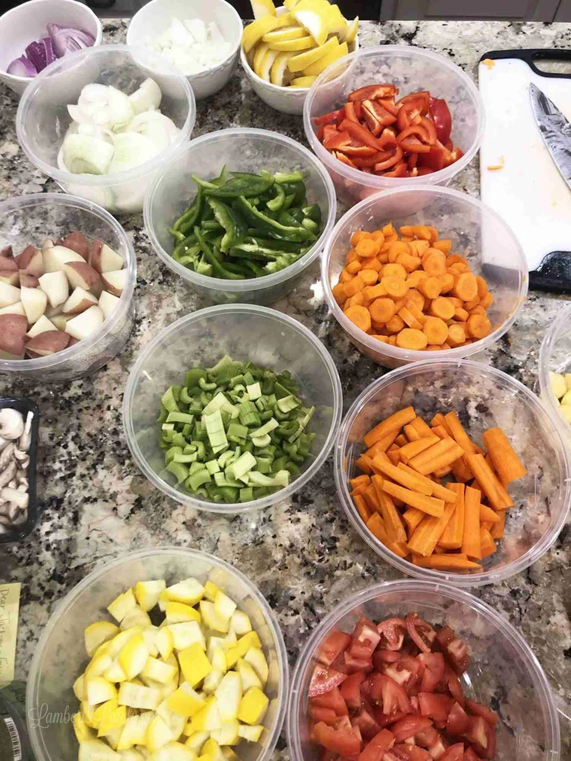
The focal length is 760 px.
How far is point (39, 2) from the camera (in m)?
0.747
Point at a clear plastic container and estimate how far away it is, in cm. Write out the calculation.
Location: (206, 351)
Opposite edges: (122, 409), (332, 362)
Span in the image = sqrt((332 - 122)^2 + (409 - 362)^2) = 215 px
True span ≈ 18.5 cm
Distance from the camera = focal length * true span / span in the image = 760 * 18.5 / 215 = 65.4 cm
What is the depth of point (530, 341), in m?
0.688
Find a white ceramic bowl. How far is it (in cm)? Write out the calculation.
Location: (276, 90)
Opposite edges: (253, 90), (357, 49)
Span in the image = sqrt((357 - 253)^2 + (90 - 49)^2) = 112 px
True span ≈ 10.7 cm
Distance from the camera = focal length * true span / span in the image = 760 * 10.7 / 112 = 72.6 cm
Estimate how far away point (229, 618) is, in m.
0.571
